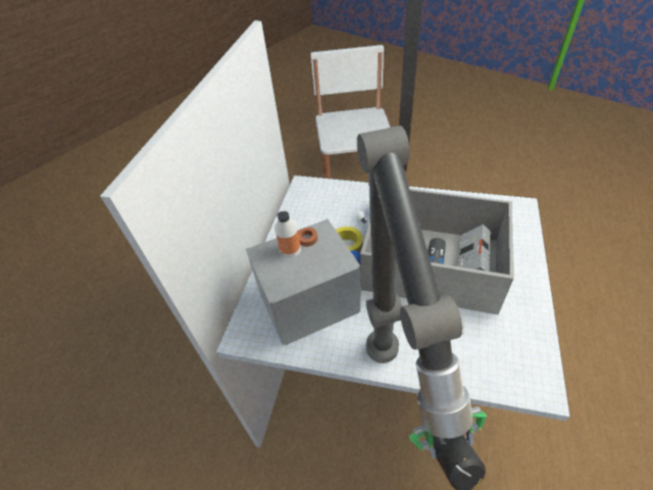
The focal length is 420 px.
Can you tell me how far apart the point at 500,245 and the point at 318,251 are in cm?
57.8

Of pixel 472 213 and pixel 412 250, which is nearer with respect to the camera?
pixel 412 250

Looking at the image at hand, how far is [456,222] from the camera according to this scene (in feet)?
4.42

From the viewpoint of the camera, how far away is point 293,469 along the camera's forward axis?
1715 millimetres

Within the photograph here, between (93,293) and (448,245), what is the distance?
204.6 cm

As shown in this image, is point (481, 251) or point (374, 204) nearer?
point (374, 204)

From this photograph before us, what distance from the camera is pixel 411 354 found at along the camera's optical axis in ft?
3.66

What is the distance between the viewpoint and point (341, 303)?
1140 mm

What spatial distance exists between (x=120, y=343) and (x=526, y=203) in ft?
6.63

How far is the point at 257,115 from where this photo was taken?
132.3 centimetres

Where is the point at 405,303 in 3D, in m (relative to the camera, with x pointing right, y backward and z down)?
(0.235, -1.225, 0.173)

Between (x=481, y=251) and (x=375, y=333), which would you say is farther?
(x=481, y=251)

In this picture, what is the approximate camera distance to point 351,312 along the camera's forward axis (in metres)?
1.20

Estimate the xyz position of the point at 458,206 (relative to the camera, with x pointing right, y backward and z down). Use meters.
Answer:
(0.417, -1.300, -0.120)

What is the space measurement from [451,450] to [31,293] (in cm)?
260.6

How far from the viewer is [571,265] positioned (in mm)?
2298

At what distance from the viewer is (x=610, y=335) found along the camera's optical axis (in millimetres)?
2002

